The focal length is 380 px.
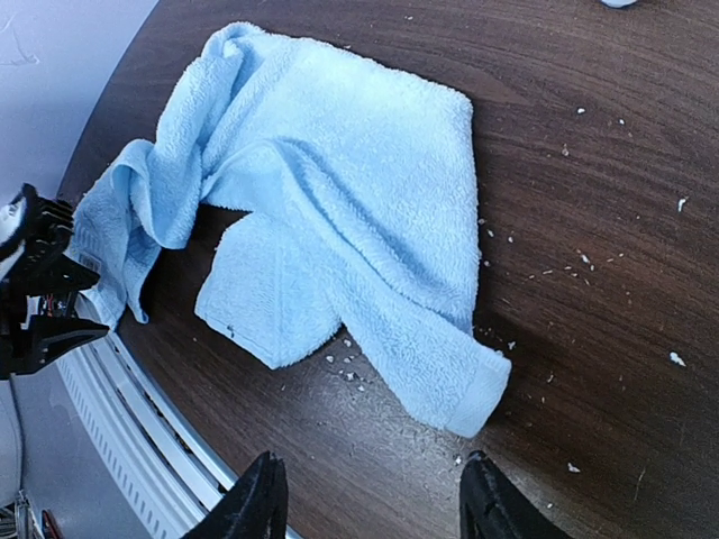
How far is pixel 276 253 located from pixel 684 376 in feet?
0.704

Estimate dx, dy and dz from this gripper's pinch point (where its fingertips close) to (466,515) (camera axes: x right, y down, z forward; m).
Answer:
(0.026, 0.013, -0.006)

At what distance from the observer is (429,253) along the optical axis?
0.530 ft

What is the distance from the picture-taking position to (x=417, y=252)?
0.164m

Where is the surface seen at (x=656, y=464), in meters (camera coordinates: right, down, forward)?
(0.124, 0.084, 0.114)

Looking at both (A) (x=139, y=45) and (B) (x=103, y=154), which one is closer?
(B) (x=103, y=154)

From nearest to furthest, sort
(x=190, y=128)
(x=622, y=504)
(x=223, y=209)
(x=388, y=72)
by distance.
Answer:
(x=622, y=504), (x=388, y=72), (x=190, y=128), (x=223, y=209)

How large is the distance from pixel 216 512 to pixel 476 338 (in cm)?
13.0

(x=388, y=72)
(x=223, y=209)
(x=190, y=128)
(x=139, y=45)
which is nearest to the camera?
(x=388, y=72)

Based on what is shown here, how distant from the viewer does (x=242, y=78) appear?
0.798ft

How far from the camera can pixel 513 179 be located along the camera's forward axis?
16.8cm

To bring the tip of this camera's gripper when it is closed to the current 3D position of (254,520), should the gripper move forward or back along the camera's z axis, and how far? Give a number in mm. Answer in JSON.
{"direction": "back", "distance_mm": 24}

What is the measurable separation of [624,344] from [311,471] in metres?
0.167

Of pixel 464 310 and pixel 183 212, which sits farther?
pixel 183 212

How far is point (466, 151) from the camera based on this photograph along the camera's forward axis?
0.551 feet

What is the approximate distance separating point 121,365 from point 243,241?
191 millimetres

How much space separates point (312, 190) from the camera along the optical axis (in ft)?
0.599

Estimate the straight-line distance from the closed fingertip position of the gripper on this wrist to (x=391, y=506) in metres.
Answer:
0.096

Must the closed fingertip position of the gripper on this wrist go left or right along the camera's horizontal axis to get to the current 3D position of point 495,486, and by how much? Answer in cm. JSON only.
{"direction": "right", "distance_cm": 2.7}

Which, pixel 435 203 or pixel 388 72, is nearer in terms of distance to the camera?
pixel 435 203

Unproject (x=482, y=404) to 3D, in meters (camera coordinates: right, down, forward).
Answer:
(0.044, 0.052, 0.134)

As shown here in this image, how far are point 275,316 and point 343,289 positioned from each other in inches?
2.42

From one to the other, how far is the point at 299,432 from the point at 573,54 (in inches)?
10.05

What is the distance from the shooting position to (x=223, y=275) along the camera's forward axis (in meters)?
0.227

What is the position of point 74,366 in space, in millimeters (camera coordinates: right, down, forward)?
(-323, 110, 329)

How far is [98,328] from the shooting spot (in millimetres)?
246

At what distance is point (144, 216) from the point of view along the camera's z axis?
8.72 inches
